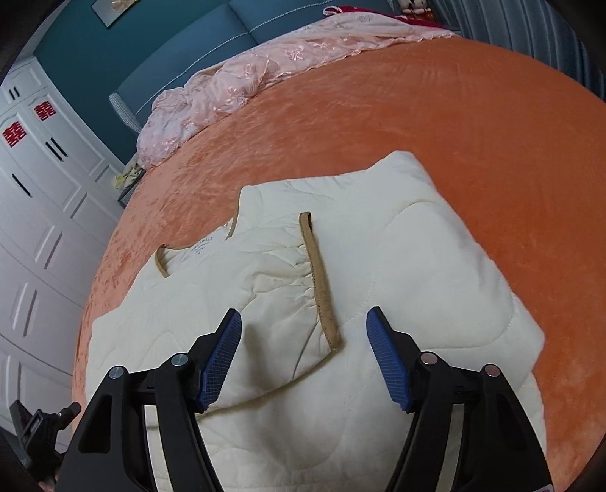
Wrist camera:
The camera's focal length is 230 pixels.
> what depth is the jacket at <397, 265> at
0.124 m
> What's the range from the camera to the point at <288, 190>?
0.231 m
